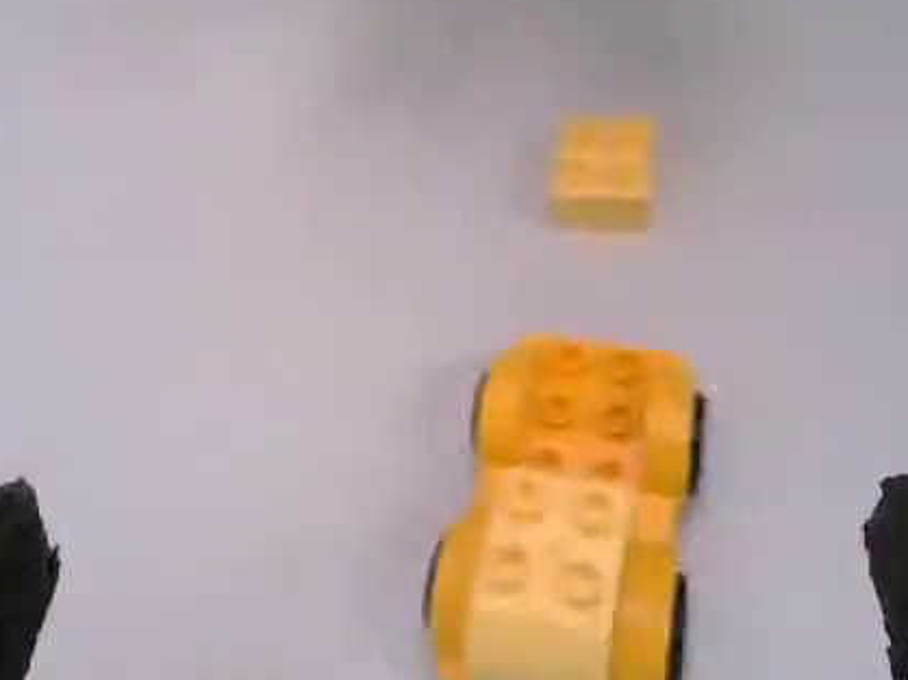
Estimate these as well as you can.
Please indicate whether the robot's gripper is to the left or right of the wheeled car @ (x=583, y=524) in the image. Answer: left
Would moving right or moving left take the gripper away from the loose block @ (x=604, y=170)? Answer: left
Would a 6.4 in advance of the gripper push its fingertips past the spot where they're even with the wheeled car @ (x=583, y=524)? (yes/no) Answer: yes
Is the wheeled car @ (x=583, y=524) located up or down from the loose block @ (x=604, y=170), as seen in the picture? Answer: down
